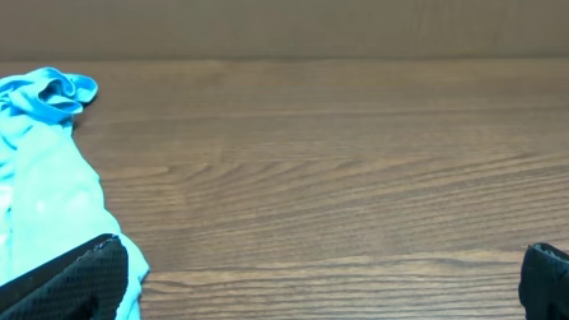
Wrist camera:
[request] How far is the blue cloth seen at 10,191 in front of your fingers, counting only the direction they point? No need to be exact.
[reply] Approximately 0.20 meters.
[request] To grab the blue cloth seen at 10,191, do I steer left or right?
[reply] Left.
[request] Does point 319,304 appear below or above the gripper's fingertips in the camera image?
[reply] Below.
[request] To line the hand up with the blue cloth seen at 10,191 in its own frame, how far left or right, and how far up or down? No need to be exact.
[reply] Left 0.26 meters and down 0.13 meters.
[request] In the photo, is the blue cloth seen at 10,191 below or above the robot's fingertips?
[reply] Above.
